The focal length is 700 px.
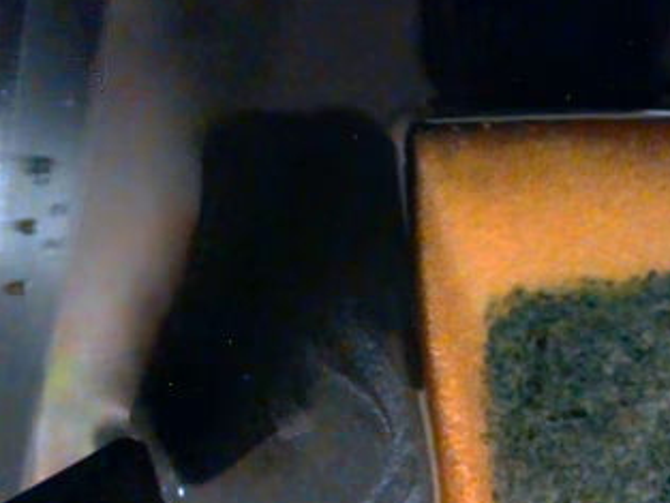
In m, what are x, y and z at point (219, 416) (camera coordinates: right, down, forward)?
(-0.016, 0.023, 0.102)

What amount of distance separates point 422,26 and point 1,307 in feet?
0.23

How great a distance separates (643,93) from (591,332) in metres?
0.03

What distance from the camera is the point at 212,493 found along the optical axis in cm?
10.7

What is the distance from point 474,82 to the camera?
0.249ft

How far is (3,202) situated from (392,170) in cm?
5.0

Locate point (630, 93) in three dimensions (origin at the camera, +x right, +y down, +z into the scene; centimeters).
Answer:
(3.3, -1.8, 7.3)

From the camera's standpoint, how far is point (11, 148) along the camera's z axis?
3.61 inches

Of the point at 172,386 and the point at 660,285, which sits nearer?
the point at 660,285

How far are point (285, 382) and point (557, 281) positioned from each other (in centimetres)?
4.3

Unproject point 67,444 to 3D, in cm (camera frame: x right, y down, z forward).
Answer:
(-3.8, 2.8, 11.0)

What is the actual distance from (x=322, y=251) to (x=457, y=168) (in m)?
0.02

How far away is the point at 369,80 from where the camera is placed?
0.08 m

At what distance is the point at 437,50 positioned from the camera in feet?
0.25

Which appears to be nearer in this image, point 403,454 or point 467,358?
point 467,358

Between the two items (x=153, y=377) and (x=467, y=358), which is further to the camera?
(x=153, y=377)

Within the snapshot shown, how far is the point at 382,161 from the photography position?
0.08m

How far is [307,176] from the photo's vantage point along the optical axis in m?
0.09

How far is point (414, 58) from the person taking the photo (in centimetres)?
7.6

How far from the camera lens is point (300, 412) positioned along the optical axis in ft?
0.32
